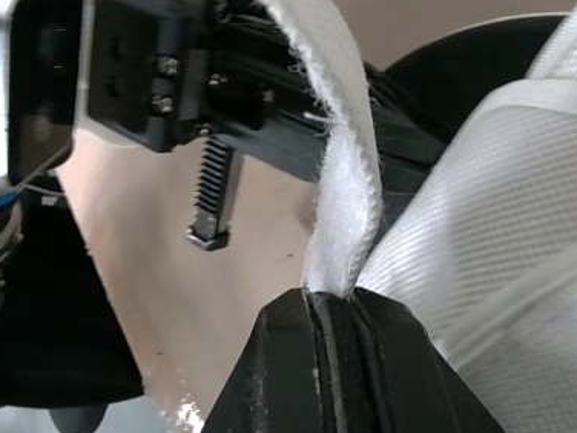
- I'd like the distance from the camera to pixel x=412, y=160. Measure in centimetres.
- approx. 14.2 cm
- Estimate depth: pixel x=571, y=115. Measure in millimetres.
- approx. 103 mm
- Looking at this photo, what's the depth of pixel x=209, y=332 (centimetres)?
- approx. 27.4 cm
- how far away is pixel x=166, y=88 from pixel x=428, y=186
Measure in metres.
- approx. 0.072 m
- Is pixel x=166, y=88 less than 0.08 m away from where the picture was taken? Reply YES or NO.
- NO
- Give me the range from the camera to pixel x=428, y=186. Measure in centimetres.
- approx. 11.6 cm
